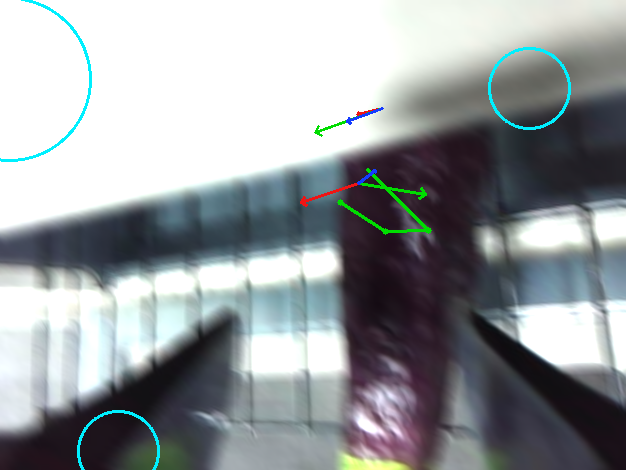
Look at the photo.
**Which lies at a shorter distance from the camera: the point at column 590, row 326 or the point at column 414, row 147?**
the point at column 414, row 147

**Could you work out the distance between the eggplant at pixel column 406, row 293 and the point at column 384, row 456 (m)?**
0.040 m

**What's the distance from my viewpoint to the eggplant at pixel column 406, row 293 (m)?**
0.136 m

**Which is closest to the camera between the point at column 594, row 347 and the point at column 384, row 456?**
the point at column 384, row 456

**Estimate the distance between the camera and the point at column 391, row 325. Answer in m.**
0.138 m

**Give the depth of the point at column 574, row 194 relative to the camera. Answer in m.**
0.186 m

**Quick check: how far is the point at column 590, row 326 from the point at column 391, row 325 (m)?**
0.089 m

